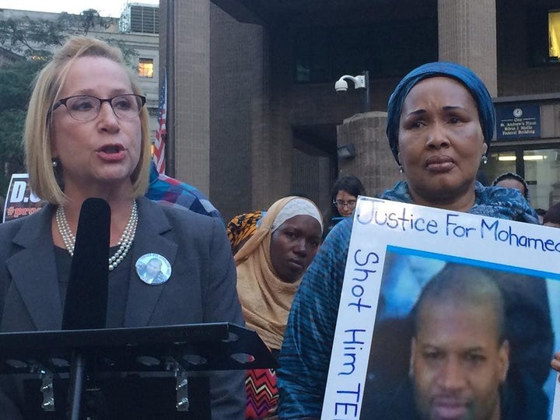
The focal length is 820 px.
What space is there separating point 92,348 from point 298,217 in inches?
114

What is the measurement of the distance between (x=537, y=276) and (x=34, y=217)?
132 cm

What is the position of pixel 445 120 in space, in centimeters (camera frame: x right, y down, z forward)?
(42, -23, 210)

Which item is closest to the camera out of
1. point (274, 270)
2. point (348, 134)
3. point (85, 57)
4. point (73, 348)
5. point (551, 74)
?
point (73, 348)

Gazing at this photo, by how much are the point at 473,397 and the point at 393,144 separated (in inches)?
29.9

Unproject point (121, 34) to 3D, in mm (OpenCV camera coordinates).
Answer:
(-11347, -12573, 58812)

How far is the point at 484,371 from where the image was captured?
1845 mm

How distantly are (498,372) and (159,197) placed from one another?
2.03 meters

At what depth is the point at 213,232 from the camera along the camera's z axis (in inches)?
88.0

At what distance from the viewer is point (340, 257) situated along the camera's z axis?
2.04 meters

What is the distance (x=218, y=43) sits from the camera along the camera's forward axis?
27500 millimetres

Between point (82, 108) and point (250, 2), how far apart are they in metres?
22.6

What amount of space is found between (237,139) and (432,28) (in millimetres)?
7259

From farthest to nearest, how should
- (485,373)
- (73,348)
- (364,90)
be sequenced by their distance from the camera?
1. (364,90)
2. (485,373)
3. (73,348)

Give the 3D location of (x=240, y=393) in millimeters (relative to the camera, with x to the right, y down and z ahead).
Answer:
(-99, 466, 2078)

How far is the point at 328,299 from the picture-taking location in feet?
6.70

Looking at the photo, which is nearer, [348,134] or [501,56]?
[348,134]

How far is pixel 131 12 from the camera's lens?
2453 inches

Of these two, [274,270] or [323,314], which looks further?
[274,270]

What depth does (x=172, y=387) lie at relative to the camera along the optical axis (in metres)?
1.61

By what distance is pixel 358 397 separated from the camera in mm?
1867

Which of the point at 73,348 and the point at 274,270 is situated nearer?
the point at 73,348

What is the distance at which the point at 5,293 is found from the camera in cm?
207
